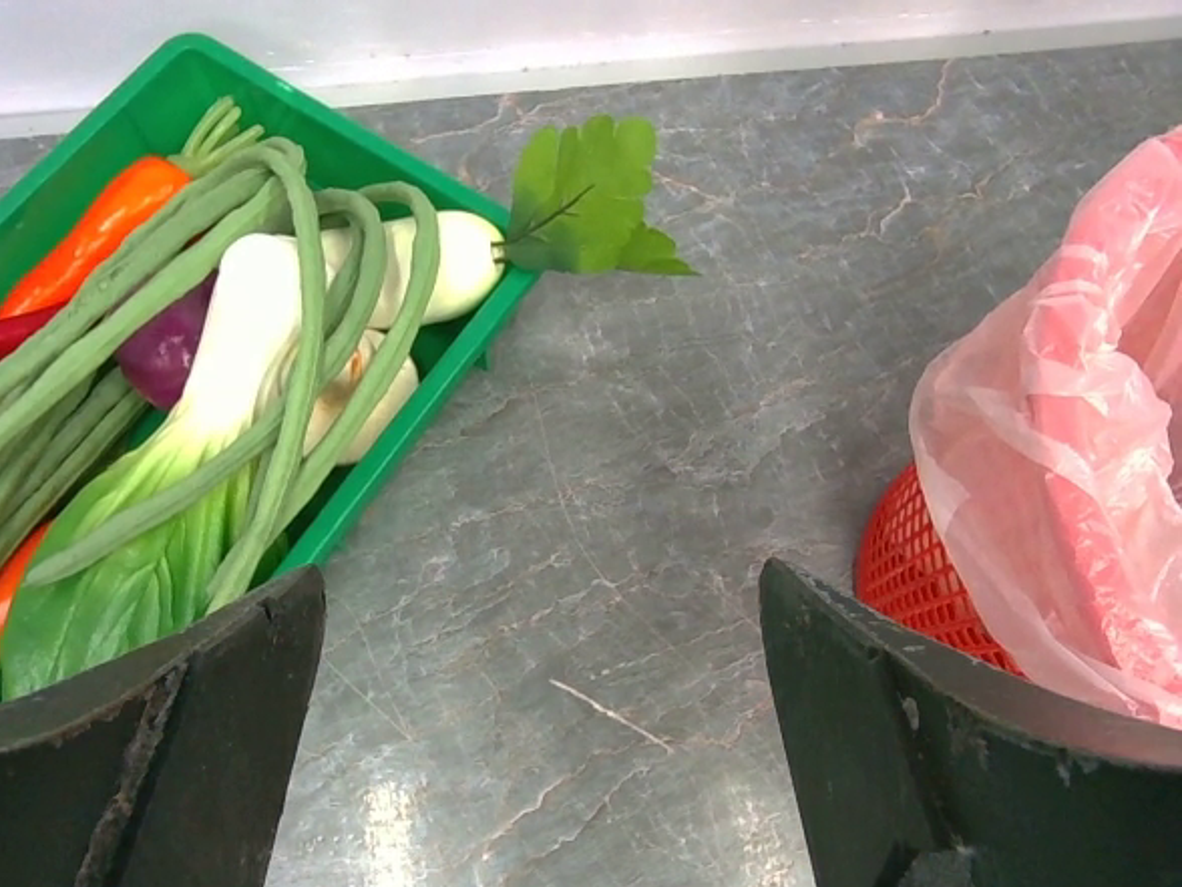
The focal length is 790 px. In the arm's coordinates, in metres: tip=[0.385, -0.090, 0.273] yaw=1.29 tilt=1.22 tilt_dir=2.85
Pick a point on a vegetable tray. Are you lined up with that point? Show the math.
Vegetable tray: at (147, 115)
Going straight down, the gripper lands at: (526, 704)
Error right in the picture ≈ -0.209 m
Error up in the picture ≈ 0.304 m
Picture right, in the arm's axes = (cos(yaw), sin(yaw)) = (cos(1.29), sin(1.29)) = (0.277, 0.961)
Picture up, in the arm's axes = (-sin(yaw), cos(yaw)) = (-0.961, 0.277)
Move = error right · picture right + error up · picture up = -0.209 · (0.277, 0.961) + 0.304 · (-0.961, 0.277) = (-0.350, -0.117) m
New position = tip + move = (0.385, -0.090) + (-0.350, -0.117) = (0.035, -0.207) m
Length of the move = √((-0.350)² + (-0.117)²) = 0.369 m
Lined up (within 0.02 m)? 0.369 ≥ 0.02, so no
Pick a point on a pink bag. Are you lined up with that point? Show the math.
Pink bag: at (1042, 431)
Going straight down, the gripper lands at: (526, 704)
Error right in the picture ≈ 0.135 m
Error up in the picture ≈ 0.050 m
Picture right, in the arm's axes = (cos(yaw), sin(yaw)) = (cos(1.29), sin(1.29)) = (0.277, 0.961)
Picture up, in the arm's axes = (-sin(yaw), cos(yaw)) = (-0.961, 0.277)
Move = error right · picture right + error up · picture up = 0.135 · (0.277, 0.961) + 0.050 · (-0.961, 0.277) = (-0.011, 0.144) m
New position = tip + move = (0.385, -0.090) + (-0.011, 0.144) = (0.374, 0.054) m
Length of the move = √((-0.011)² + 0.144²) = 0.144 m
Lined up (within 0.02 m)? 0.144 ≥ 0.02, so no
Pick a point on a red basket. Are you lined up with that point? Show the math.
Red basket: at (907, 578)
Going straight down, the gripper lands at: (526, 704)
Error right in the picture ≈ 0.165 m
Error up in the picture ≈ 0.045 m
Picture right, in the arm's axes = (cos(yaw), sin(yaw)) = (cos(1.29), sin(1.29)) = (0.277, 0.961)
Picture up, in the arm's axes = (-sin(yaw), cos(yaw)) = (-0.961, 0.277)
Move = error right · picture right + error up · picture up = 0.165 · (0.277, 0.961) + 0.045 · (-0.961, 0.277) = (0.002, 0.171) m
New position = tip + move = (0.385, -0.090) + (0.002, 0.171) = (0.387, 0.081) m
Length of the move = √(0.002² + 0.171²) = 0.171 m
Lined up (within 0.02 m)? 0.171 ≥ 0.02, so no
